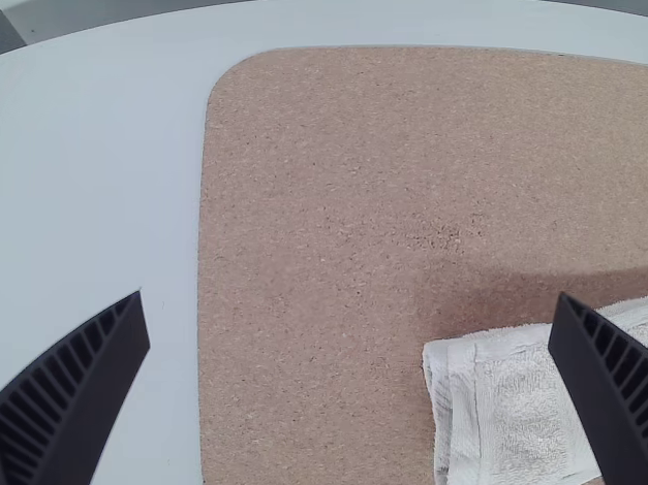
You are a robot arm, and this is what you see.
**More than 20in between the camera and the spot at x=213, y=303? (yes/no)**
no

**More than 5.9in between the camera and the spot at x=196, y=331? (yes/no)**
yes

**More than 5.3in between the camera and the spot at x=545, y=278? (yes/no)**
yes

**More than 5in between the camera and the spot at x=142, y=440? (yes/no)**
yes

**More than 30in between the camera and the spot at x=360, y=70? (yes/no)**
no

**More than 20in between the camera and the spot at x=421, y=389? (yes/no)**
no

